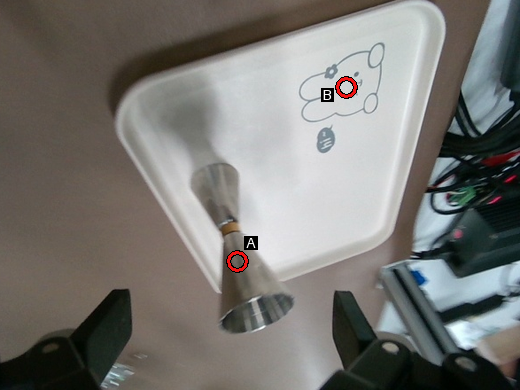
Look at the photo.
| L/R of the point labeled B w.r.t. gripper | Right. |
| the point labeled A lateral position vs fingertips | 0.1cm right. |
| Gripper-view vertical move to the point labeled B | Up. |
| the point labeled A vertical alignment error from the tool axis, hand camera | 1.0cm up. |
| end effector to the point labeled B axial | 9.4cm. |
